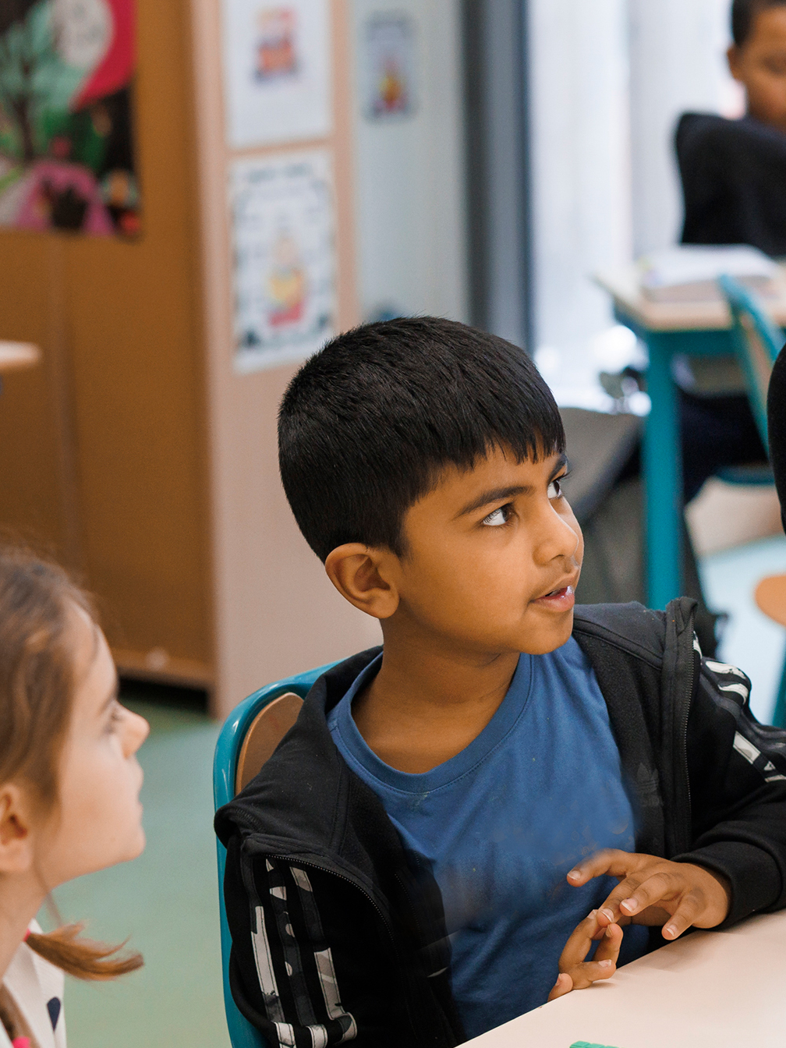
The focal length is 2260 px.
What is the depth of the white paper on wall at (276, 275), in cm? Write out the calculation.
Opposite edges: (280, 154), (285, 364)
Real span ≈ 36.0 cm
Span in the image = √((285 - 280)² + (364 - 154)²) = 210 px
Depth = focal length · real span / span in the image = 2260 · 36.0 / 210 = 387.4 cm
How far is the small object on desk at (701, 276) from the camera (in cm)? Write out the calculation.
Opposite edges: (641, 274), (777, 271)
Real span ≈ 22.6 cm
Span in the image = √((777 - 641)² + (274 - 271)²) = 136 px
Depth = focal length · real span / span in the image = 2260 · 22.6 / 136 = 375.6 cm
